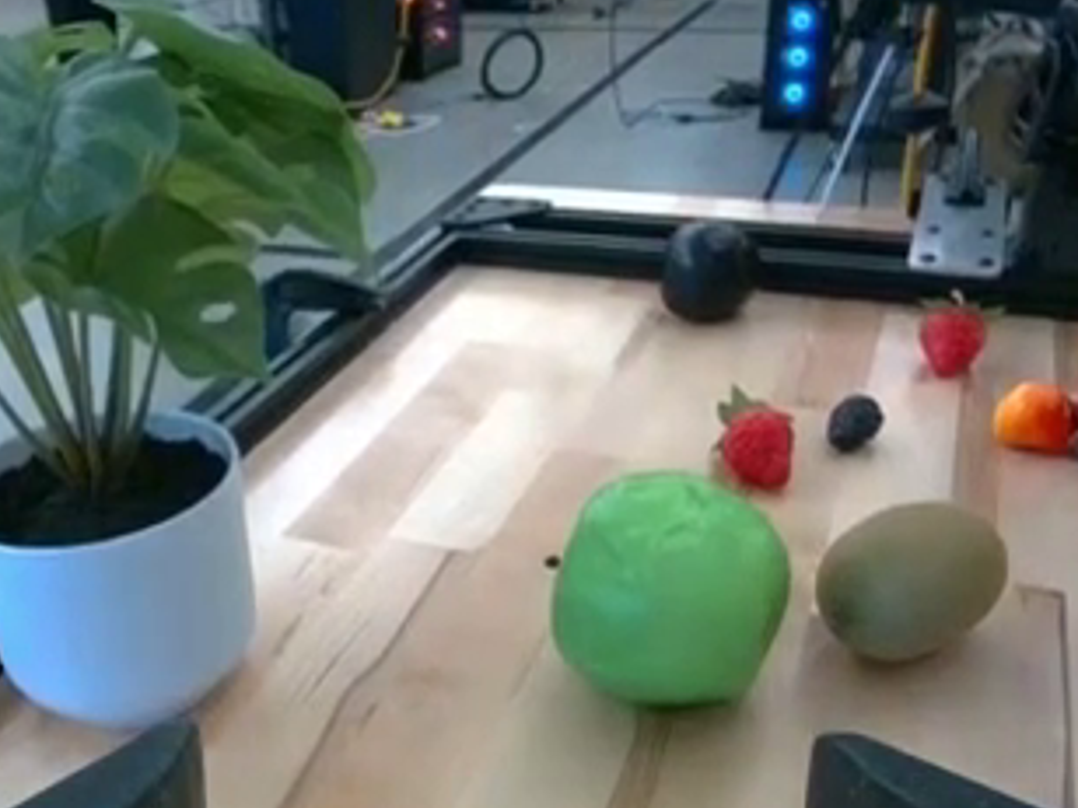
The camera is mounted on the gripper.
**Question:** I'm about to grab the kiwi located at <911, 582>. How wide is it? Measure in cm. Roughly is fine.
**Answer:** 7 centimetres

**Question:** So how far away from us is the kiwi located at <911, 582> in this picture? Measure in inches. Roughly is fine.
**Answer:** 15 inches

